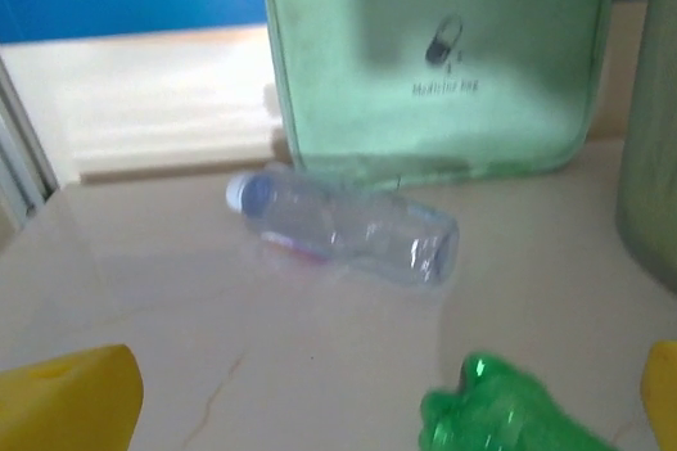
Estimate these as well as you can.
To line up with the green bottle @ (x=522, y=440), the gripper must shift right.
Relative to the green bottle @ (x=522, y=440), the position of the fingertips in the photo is higher.
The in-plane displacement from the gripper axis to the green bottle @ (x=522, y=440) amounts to 52 millimeters to the right and 100 millimeters down.
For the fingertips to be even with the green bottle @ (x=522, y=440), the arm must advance 61 millimeters.
